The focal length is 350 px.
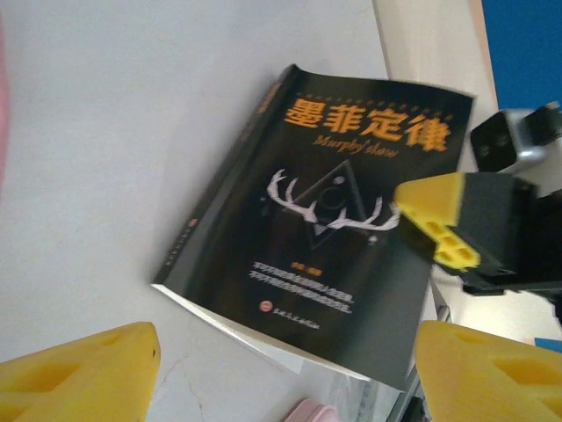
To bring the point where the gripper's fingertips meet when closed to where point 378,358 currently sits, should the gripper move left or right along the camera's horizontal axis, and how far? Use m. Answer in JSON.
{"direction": "right", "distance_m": 0.050}

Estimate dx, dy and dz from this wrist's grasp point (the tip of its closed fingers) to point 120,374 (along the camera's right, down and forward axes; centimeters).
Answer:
(-3.7, 0.1, -1.9)

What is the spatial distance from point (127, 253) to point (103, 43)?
120 mm

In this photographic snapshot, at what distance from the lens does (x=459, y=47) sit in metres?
0.504

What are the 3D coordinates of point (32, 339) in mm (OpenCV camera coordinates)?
(-113, 59, 156)

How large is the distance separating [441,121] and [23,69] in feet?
0.816

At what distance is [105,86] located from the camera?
0.631 feet

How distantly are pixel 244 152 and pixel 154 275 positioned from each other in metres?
0.104

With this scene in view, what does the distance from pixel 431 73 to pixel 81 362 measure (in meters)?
0.594

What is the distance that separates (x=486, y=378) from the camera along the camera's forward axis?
6.3 cm

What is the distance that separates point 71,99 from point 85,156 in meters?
0.030

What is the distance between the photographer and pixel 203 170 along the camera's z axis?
23.8cm

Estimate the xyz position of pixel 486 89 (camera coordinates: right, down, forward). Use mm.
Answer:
(301, -178, 503)

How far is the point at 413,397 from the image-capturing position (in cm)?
45.9

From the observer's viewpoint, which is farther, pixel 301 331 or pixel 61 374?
pixel 301 331

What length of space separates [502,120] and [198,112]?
214mm

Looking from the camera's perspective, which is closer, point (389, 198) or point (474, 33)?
point (389, 198)

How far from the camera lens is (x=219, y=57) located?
26.0 cm

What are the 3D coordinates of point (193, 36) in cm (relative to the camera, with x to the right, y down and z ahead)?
(-6.2, -12.3, 24.3)

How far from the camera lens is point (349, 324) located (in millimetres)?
189

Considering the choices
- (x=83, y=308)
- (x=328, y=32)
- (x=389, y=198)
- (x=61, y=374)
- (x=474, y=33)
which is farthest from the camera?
(x=474, y=33)

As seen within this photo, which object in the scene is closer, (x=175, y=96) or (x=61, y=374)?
(x=61, y=374)

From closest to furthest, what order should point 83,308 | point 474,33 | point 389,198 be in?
point 83,308
point 389,198
point 474,33

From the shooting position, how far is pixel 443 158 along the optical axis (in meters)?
0.230

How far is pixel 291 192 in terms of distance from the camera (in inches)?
9.04

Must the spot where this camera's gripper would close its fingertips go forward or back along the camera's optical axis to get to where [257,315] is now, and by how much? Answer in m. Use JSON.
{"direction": "forward", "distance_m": 0.099}

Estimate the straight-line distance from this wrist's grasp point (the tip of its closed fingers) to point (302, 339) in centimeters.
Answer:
9.9
